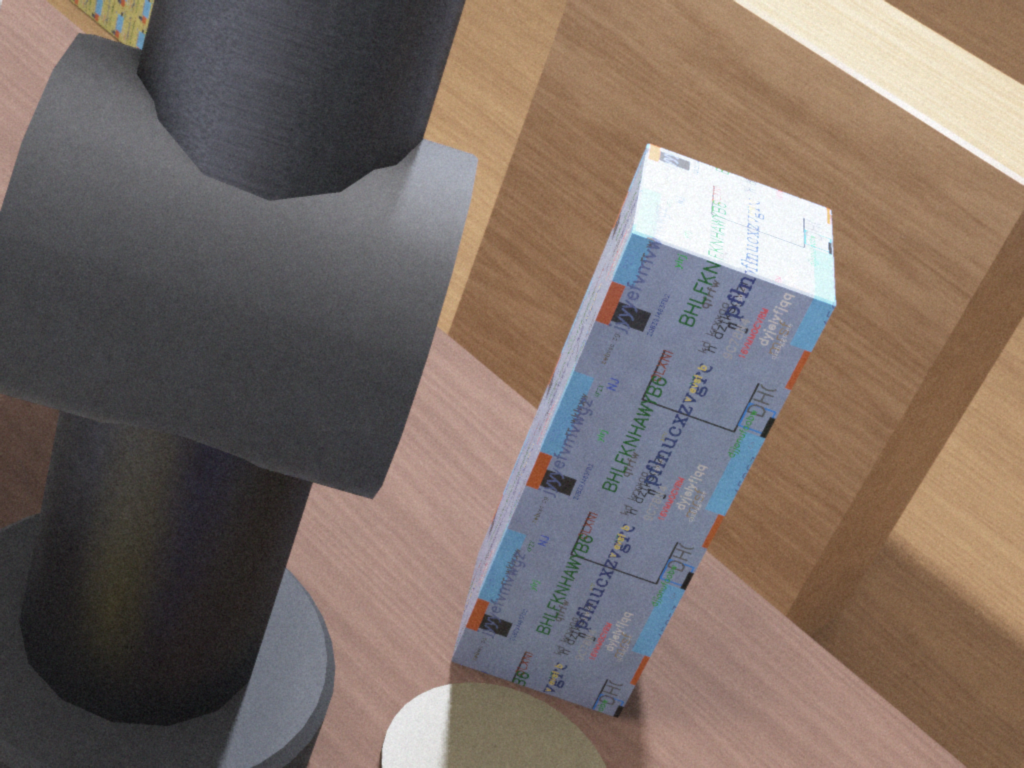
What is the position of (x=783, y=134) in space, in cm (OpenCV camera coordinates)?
(28.1, -25.9, 165.3)

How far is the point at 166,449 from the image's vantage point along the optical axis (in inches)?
17.58

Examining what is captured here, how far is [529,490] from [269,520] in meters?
0.126

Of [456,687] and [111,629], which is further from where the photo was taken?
[456,687]

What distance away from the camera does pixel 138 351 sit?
41.2cm

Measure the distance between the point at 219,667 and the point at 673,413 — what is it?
6.83 inches

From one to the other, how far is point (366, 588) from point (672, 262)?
0.690ft

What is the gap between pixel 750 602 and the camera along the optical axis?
2.344 feet

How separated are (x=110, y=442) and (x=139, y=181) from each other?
0.281 ft

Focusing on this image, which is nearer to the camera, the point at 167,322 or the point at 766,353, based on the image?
the point at 167,322

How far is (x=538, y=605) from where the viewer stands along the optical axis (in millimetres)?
605

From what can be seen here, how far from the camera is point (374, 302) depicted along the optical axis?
16.21 inches

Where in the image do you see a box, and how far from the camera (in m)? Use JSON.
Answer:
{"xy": [647, 427], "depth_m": 0.552}

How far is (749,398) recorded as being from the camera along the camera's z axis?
0.540m

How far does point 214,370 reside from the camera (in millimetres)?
414

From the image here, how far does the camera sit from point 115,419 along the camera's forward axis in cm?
44.3

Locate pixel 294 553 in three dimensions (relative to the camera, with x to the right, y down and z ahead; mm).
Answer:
(-88, 69, 649)
